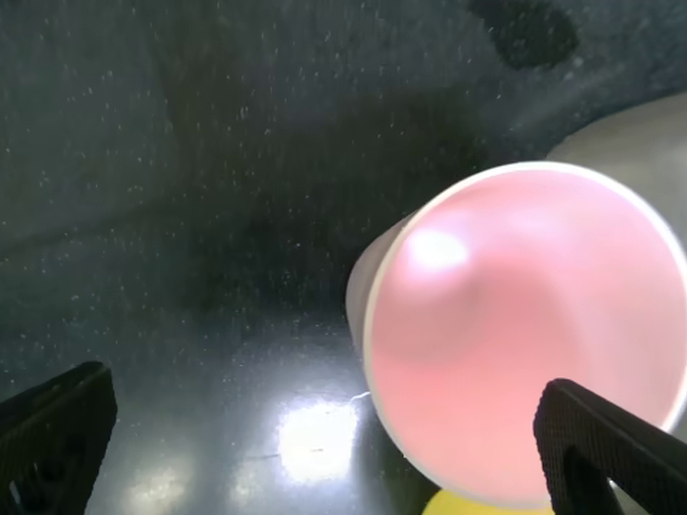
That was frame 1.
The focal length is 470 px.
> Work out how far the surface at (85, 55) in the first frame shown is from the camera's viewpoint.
0.167 metres.
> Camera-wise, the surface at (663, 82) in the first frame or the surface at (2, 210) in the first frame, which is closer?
The surface at (2, 210) in the first frame.
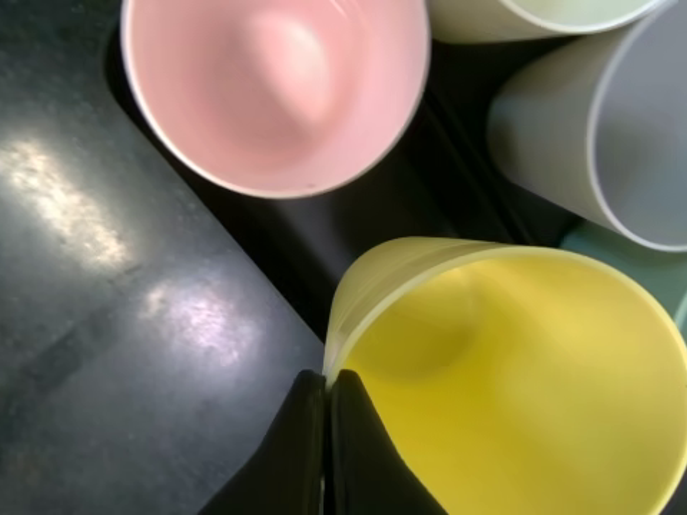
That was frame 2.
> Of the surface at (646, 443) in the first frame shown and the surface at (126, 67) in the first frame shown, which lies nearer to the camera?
The surface at (646, 443) in the first frame shown.
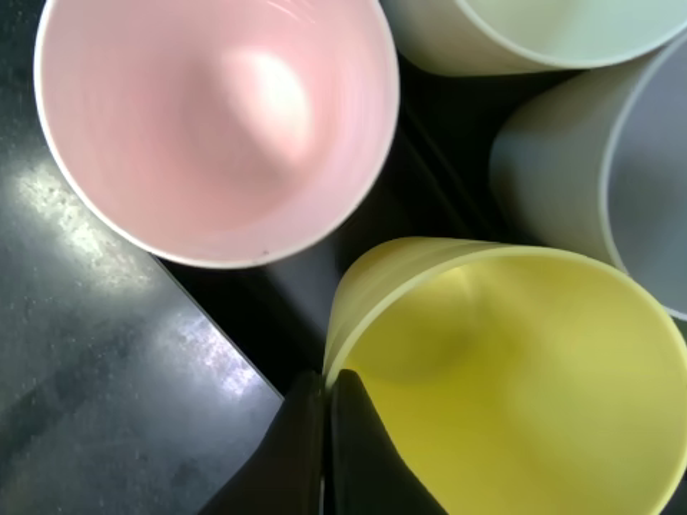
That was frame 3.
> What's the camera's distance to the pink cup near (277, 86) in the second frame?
0.198 metres.
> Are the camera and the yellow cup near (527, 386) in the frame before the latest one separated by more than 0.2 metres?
No.
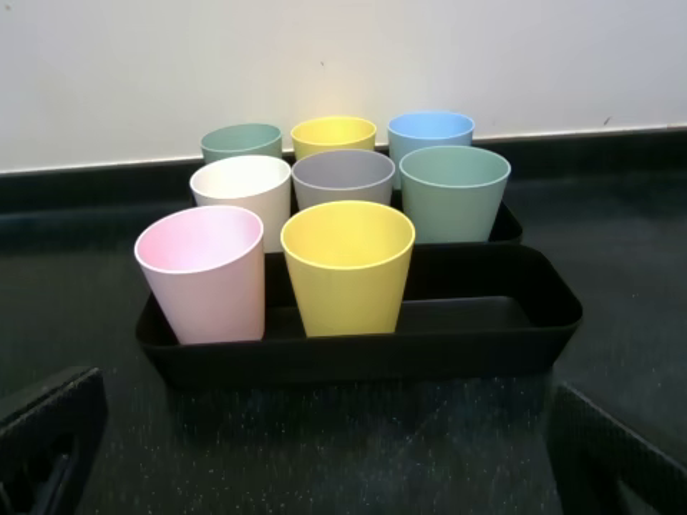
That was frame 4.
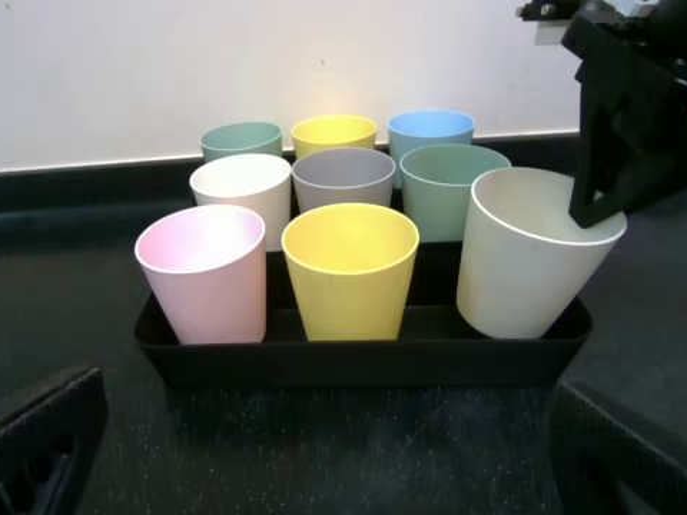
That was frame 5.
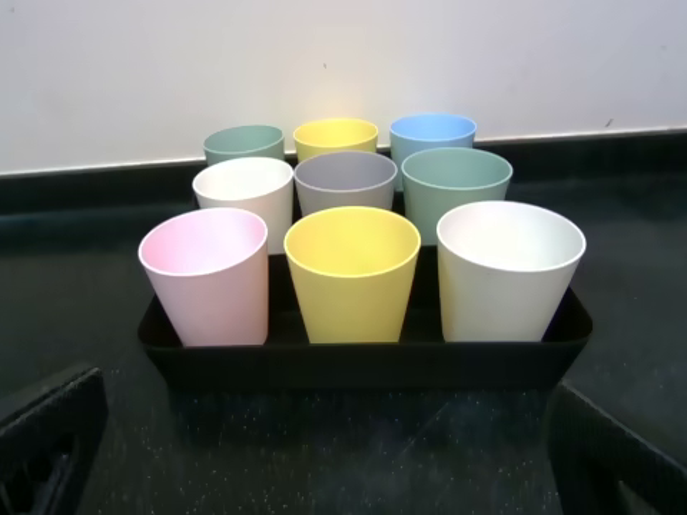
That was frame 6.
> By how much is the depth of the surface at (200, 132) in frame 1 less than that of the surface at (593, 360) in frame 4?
0.127 metres.
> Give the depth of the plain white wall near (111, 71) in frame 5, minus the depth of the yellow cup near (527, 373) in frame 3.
0.324 metres.
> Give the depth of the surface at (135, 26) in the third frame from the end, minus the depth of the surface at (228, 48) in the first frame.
0.268 metres.
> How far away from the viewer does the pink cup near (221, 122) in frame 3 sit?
0.158 metres.
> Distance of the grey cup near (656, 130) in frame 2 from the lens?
0.177 metres.
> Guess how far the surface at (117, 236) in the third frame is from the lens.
0.181 metres.
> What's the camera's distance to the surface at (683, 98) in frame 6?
0.535 metres.
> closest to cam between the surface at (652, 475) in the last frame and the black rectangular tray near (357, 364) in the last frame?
The surface at (652, 475) in the last frame.
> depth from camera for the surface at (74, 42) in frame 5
0.447 metres.
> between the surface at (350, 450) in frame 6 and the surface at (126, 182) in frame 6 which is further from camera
The surface at (126, 182) in frame 6.
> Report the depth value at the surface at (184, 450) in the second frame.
0.231 metres.
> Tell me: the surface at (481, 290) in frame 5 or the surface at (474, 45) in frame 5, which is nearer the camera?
The surface at (481, 290) in frame 5.
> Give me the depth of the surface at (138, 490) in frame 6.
0.233 metres.
